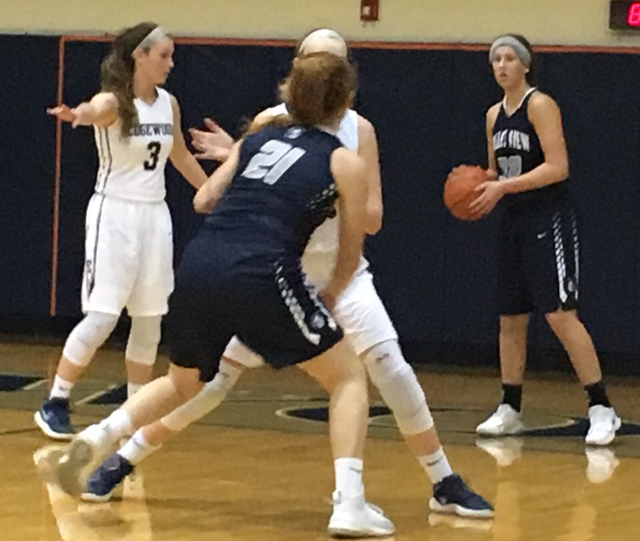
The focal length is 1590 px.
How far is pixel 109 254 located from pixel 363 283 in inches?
62.4

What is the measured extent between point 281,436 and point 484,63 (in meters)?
3.58

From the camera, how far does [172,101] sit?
20.9ft

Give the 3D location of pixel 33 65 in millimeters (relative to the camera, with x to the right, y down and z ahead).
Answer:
(-1878, -1346, 10398)

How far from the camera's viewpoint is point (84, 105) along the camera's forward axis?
5.96m

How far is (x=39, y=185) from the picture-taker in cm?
1047

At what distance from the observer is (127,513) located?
197 inches

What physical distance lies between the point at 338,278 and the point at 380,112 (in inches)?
198

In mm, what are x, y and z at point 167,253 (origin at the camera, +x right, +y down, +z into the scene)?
(-613, -67, 6375)

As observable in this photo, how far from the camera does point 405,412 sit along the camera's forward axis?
16.4 feet

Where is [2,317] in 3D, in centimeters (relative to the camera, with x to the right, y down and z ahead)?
(-213, 31, 1064)

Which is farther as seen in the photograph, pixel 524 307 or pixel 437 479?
pixel 524 307

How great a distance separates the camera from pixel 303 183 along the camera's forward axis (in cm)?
466

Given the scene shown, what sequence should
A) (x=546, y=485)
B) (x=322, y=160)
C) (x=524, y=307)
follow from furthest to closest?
(x=524, y=307), (x=546, y=485), (x=322, y=160)

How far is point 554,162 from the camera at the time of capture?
6.86 m

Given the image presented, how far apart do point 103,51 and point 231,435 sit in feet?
14.0

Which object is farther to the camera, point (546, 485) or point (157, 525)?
point (546, 485)

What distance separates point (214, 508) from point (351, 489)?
24.9 inches

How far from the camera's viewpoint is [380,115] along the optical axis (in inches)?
383

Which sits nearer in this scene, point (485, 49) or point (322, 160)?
point (322, 160)

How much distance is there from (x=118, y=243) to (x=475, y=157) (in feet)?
12.3

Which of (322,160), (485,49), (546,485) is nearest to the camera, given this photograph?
(322,160)

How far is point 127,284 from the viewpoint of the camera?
6.27 m
